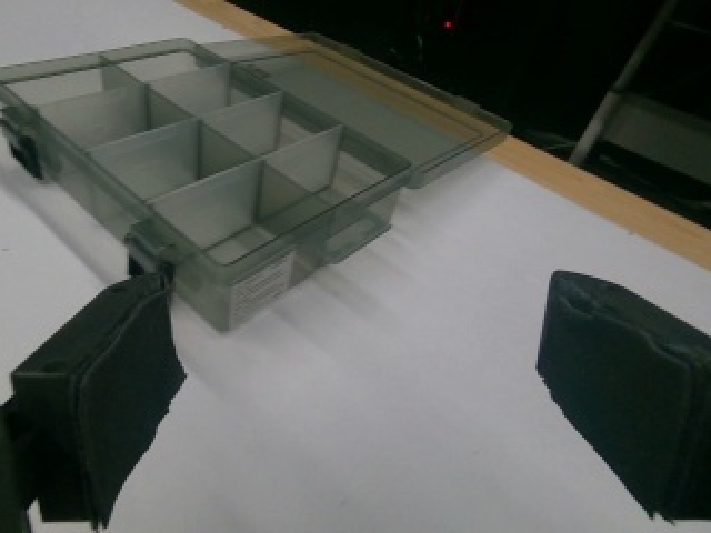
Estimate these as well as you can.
- What's the z-distance of the spot at 3,323 from the camera?
- ~0.184 m.
- closer to camera: the spot at 489,203 or the white label located at 261,287?
- The white label located at 261,287.
- Find the distance between the spot at 694,440 and the camera.
- ~0.067 m.
- What's the depth to the spot at 705,345?
- ~0.071 m.
- Pick the nearer of the spot at 178,114 and the spot at 652,118.
- The spot at 178,114.
- please estimate depth for the spot at 76,107
- ~0.241 m.
